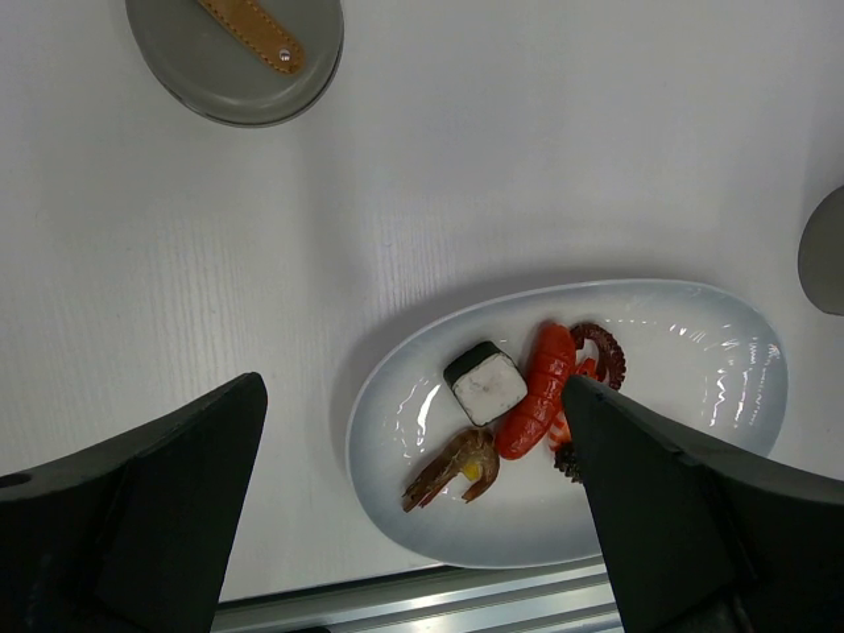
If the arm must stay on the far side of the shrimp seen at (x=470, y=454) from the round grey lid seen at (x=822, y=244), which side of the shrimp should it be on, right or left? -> left
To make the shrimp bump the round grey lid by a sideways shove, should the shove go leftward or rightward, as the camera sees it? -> rightward
